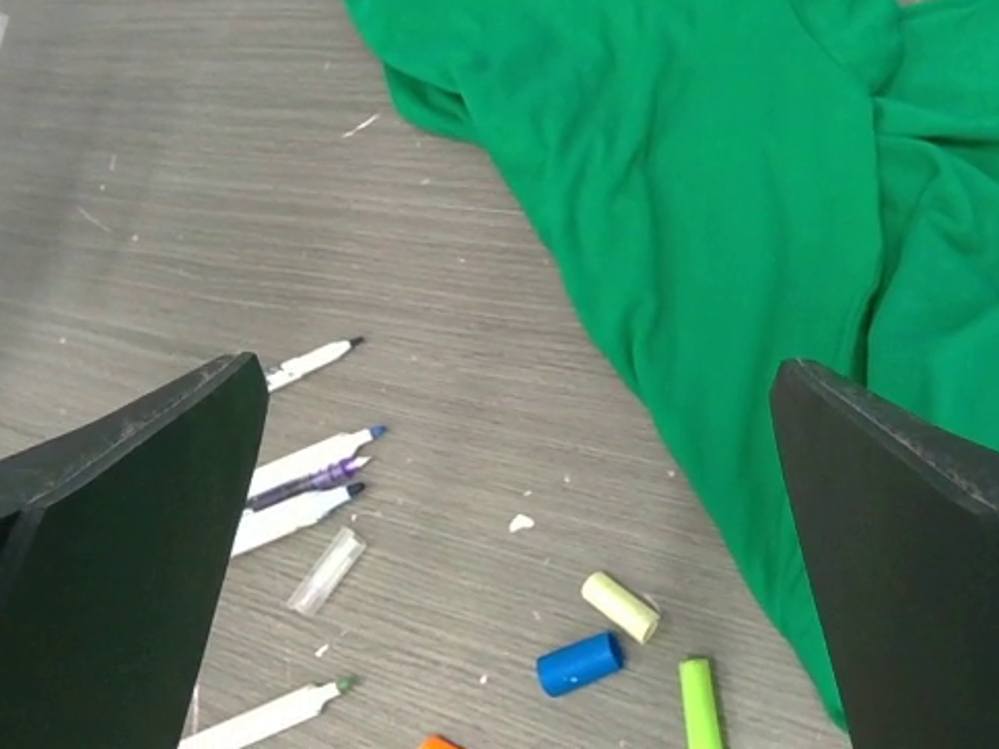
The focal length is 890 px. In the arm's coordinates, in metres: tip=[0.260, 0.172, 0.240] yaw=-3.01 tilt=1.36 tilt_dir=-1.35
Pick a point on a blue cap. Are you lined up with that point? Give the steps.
Blue cap: at (586, 661)
Spot straight below the gripper: (740, 561)
Offset right in the image: about -0.061 m
Offset up in the image: about -0.033 m
Image right, in the arm's axes = (cos(yaw), sin(yaw)) = (cos(-3.01), sin(-3.01)) = (-0.991, -0.131)
Image up, in the arm's axes = (-sin(yaw), cos(yaw)) = (0.131, -0.991)
Move = offset right * image right + offset up * image up = -0.061 * (-0.991, -0.131) + (-0.033) * (0.131, -0.991) = (0.056, 0.041) m
Goal = tip + move = (0.260, 0.172) + (0.056, 0.041) = (0.316, 0.213) m
Distance to move = sqrt(0.056^2 + 0.041^2) = 0.069 m
Lined up (within 0.02 m)? 0.069 >= 0.02, so no
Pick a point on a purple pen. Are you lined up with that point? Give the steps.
Purple pen: at (336, 472)
Spot straight below the gripper: (740, 561)
Offset right in the image: about -0.181 m
Offset up in the image: about 0.049 m
Image right, in the arm's axes = (cos(yaw), sin(yaw)) = (cos(-3.01), sin(-3.01)) = (-0.991, -0.131)
Image up, in the arm's axes = (-sin(yaw), cos(yaw)) = (0.131, -0.991)
Move = offset right * image right + offset up * image up = -0.181 * (-0.991, -0.131) + 0.049 * (0.131, -0.991) = (0.186, -0.025) m
Goal = tip + move = (0.260, 0.172) + (0.186, -0.025) = (0.446, 0.147) m
Distance to move = sqrt(0.186^2 + (-0.025)^2) = 0.188 m
Lined up (within 0.02 m)? 0.188 >= 0.02, so no
